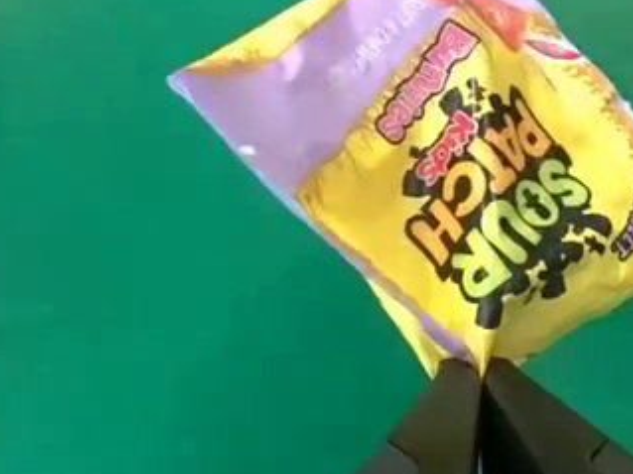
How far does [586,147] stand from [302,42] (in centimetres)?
5.2

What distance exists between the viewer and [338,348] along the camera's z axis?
0.635 feet

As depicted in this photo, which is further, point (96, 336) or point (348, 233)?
point (96, 336)

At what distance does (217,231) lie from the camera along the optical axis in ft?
0.682

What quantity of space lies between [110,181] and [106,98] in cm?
3.0

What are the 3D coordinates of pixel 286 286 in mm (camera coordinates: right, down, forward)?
(-8, 15, 201)

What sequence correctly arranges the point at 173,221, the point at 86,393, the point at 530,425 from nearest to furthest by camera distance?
the point at 530,425 → the point at 86,393 → the point at 173,221

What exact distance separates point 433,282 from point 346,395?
0.307 feet

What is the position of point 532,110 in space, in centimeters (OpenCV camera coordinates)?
(3.8, -2.2, 11.0)

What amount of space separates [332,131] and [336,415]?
10.3 centimetres

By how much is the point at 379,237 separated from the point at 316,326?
0.095m

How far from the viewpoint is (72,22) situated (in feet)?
0.778

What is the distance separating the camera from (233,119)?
0.358ft

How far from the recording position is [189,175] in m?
0.215

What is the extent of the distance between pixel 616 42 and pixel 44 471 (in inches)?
9.47

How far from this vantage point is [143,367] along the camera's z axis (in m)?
0.192

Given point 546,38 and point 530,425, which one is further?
point 546,38

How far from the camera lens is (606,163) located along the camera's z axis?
0.108 metres

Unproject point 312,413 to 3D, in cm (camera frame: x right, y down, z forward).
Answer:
(-0.1, 5.1, 18.6)

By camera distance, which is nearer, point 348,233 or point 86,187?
point 348,233

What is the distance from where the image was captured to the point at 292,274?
0.202 metres

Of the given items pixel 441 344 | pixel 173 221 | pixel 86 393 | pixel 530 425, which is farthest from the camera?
pixel 173 221

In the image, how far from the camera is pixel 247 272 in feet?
0.665
